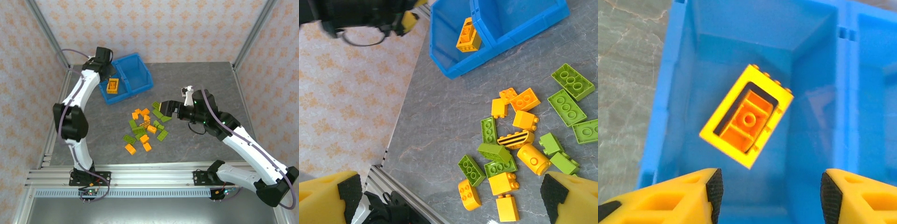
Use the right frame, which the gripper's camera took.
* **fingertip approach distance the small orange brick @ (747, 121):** 138 mm
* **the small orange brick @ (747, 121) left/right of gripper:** left
